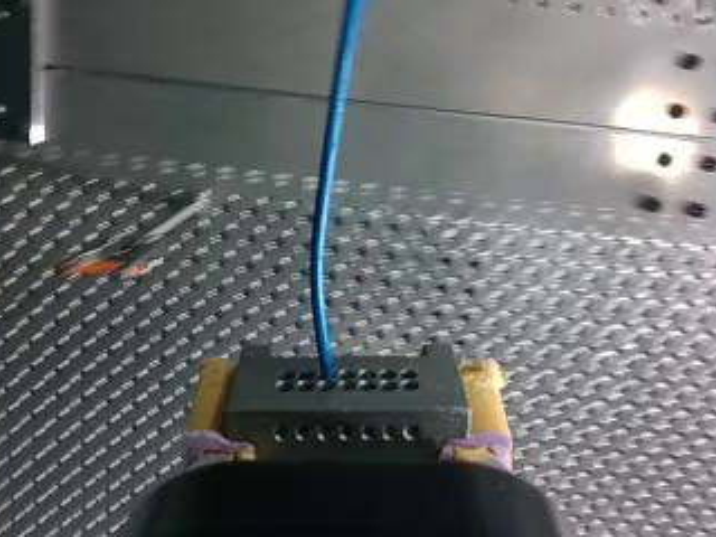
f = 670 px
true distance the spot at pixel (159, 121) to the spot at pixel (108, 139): 3.8 centimetres
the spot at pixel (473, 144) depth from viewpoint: 44.8 centimetres
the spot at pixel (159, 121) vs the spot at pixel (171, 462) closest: The spot at pixel (159, 121)
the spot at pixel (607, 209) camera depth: 45.7 centimetres
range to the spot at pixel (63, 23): 43.8 centimetres
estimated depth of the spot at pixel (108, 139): 45.7 centimetres
